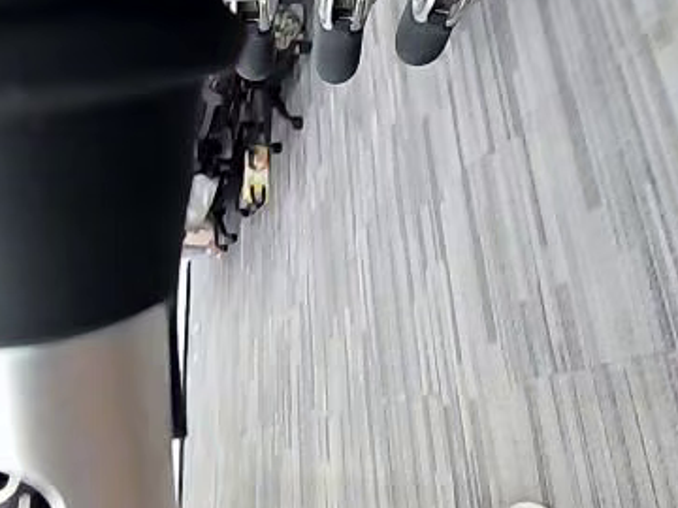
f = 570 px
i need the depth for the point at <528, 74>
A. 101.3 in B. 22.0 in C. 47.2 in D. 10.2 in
C
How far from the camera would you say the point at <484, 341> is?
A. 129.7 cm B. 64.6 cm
A
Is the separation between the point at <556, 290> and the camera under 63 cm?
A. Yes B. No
B
